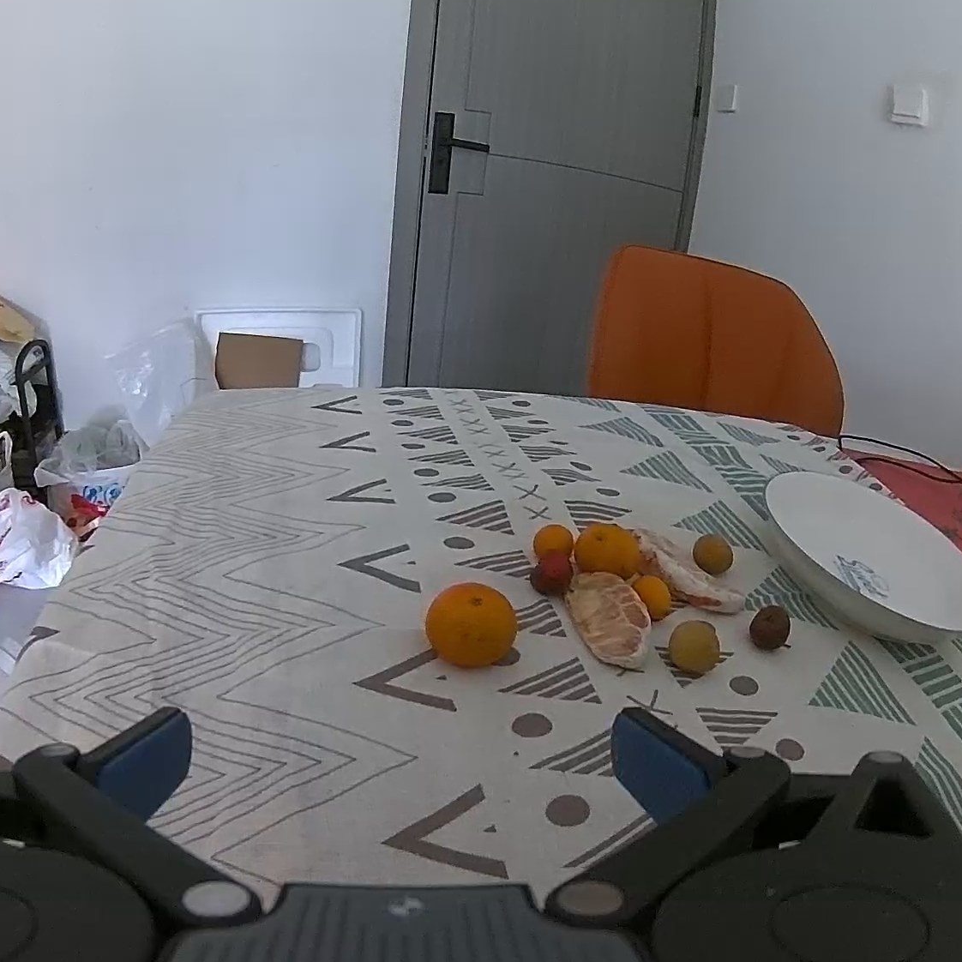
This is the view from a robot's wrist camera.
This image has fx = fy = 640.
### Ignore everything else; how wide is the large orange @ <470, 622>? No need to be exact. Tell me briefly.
Somewhere near 44 millimeters.

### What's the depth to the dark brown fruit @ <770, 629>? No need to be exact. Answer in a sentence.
It's 323 millimeters away.

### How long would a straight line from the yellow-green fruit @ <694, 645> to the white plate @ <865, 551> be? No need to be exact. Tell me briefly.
About 256 millimeters, straight-line.

